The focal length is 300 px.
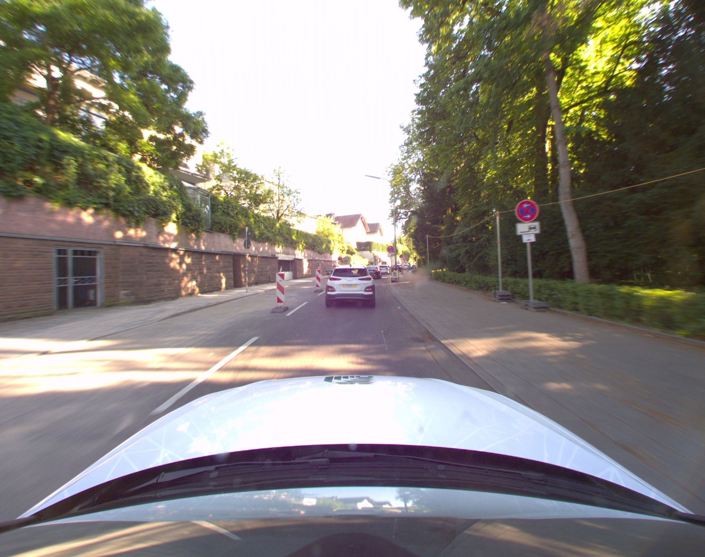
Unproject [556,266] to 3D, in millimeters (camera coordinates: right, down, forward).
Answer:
(7367, -450, 11111)

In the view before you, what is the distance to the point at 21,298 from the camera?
324 inches

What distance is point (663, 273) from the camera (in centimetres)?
921

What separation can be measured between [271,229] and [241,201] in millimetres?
4092

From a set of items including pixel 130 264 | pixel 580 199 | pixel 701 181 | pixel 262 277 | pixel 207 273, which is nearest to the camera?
pixel 701 181

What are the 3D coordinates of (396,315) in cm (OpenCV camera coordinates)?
(134, 111, 945)

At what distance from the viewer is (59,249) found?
9156 millimetres

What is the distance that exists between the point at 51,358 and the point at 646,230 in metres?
14.6

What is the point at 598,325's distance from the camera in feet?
20.5

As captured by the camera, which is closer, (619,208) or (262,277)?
(619,208)

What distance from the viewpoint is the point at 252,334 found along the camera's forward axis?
6.97 metres

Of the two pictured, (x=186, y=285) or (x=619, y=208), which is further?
(x=186, y=285)

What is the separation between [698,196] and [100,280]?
18.1 metres

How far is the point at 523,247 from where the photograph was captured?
1195 centimetres

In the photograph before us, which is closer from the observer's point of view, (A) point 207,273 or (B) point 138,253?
(B) point 138,253

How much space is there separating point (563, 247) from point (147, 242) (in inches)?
637

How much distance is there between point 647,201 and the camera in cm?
843

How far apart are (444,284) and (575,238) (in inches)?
401

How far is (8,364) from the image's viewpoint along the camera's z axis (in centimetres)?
505

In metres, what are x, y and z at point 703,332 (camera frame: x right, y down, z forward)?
(5.45, 0.81, 4.87)

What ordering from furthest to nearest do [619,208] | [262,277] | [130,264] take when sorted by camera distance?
[262,277] → [130,264] → [619,208]

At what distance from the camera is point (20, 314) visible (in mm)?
8227

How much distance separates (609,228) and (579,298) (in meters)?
4.46
